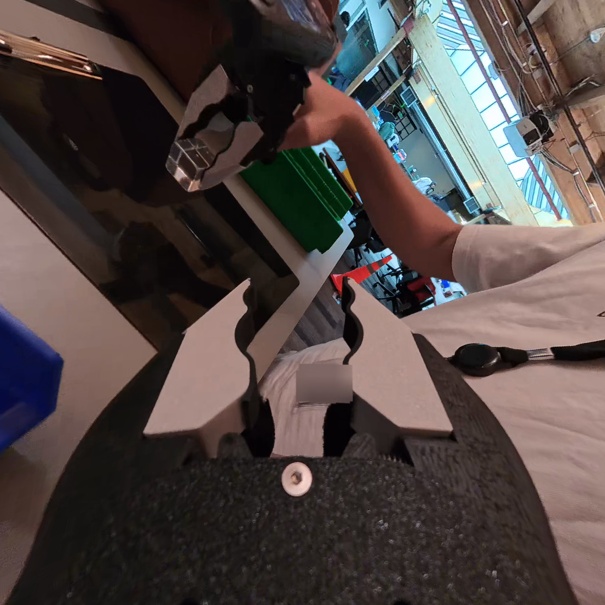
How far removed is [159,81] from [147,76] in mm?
25

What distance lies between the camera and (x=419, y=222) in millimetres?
367

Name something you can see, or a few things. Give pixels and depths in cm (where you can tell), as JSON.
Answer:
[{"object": "white bench", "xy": [314, 271], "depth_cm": 56.7}, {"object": "white shirt", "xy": [524, 327], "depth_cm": 24.4}, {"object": "dark mirror panel", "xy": [98, 164]}, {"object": "blue bin", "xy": [23, 376], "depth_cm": 12.9}, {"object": "black badge reel", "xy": [475, 359], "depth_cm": 22.8}, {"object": "clear acrylic cube", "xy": [186, 164]}]

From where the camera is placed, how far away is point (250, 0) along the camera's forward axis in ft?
0.488

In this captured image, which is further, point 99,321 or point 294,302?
point 294,302

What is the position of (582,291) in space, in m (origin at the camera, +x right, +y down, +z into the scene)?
(0.260, -0.010, 0.235)

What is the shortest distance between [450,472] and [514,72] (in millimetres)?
5977

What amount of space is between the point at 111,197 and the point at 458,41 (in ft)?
24.090

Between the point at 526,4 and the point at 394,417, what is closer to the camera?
the point at 394,417

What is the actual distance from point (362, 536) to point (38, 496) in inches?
8.90

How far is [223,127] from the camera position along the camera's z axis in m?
0.304

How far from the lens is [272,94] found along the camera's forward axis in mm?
243

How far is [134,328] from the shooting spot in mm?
242

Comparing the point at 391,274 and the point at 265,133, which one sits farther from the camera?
the point at 391,274

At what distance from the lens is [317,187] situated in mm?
731

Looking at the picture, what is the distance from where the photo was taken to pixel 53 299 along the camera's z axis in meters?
0.208

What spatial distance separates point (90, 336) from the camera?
21.4 centimetres

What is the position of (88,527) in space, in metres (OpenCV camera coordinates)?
(-0.039, 0.041, 0.046)
